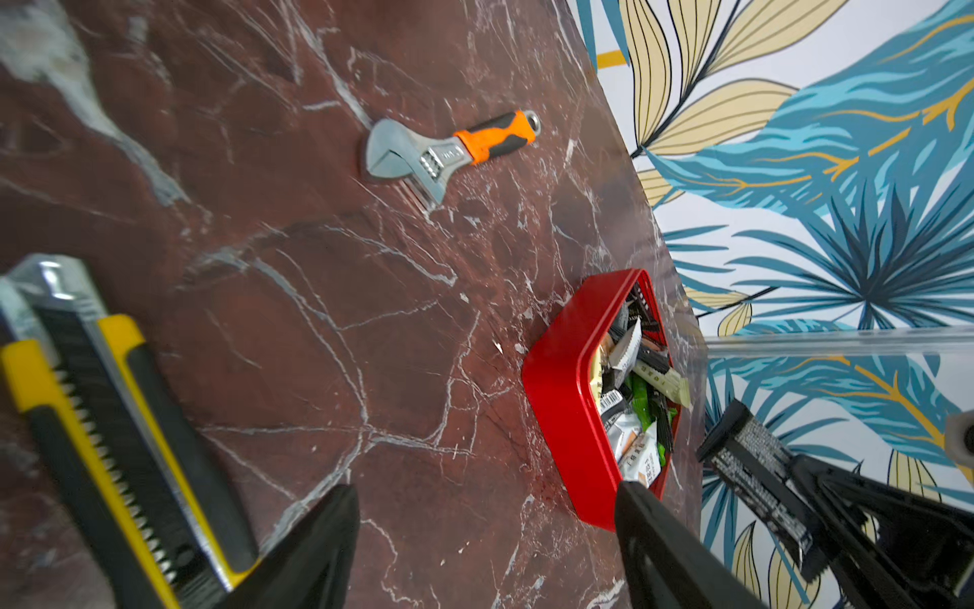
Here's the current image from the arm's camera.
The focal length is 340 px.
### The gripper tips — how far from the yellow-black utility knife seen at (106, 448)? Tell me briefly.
About 12.4 centimetres straight-line.

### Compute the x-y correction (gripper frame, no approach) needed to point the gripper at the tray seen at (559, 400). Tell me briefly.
Shift 5.8 centimetres to the right and 9.6 centimetres down.

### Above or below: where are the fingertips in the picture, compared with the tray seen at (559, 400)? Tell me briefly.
The fingertips appear below the tray seen at (559, 400) in the picture.

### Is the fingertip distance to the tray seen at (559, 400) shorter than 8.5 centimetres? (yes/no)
no

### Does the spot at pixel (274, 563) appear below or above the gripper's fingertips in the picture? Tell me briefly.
The spot at pixel (274, 563) appears below the gripper's fingertips in the picture.

